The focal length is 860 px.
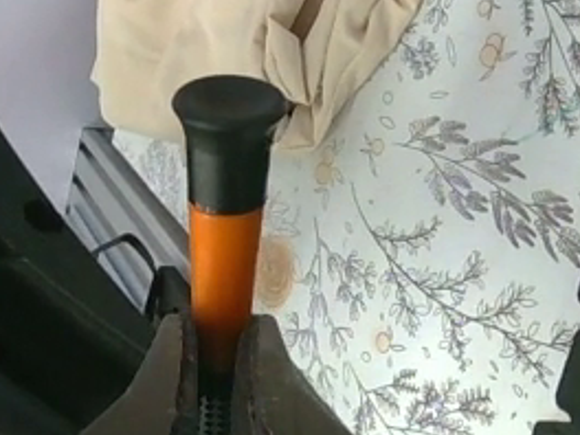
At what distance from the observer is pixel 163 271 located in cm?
55.3

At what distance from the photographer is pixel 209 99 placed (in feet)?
0.389

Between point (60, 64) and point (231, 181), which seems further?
point (60, 64)

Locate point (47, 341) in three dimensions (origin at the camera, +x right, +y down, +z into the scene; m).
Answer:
(-0.051, 0.026, 0.176)

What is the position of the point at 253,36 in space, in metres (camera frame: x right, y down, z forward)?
(-0.018, -0.086, 0.411)

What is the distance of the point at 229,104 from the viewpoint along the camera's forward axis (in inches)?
4.61

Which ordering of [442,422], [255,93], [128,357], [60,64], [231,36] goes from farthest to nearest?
[60,64]
[231,36]
[442,422]
[128,357]
[255,93]

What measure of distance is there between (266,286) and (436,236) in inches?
5.16

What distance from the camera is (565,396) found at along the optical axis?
26.7cm

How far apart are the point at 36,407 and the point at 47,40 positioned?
1.837 ft

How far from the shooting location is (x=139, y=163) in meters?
0.621

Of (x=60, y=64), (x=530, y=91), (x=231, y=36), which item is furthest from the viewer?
(x=60, y=64)

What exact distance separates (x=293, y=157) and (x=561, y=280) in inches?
7.15

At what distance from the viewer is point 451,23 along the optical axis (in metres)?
0.368

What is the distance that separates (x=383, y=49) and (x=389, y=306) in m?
0.115

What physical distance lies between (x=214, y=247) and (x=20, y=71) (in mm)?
590

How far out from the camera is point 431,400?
1.190 ft

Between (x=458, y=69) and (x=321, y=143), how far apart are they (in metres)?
0.095

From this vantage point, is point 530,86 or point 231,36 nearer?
point 530,86

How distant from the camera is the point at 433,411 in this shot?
1.184 ft

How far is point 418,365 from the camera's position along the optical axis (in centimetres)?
37.0

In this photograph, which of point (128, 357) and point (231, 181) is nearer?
point (231, 181)

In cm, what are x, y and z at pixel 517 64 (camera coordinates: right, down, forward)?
(8.6, -5.8, 33.7)
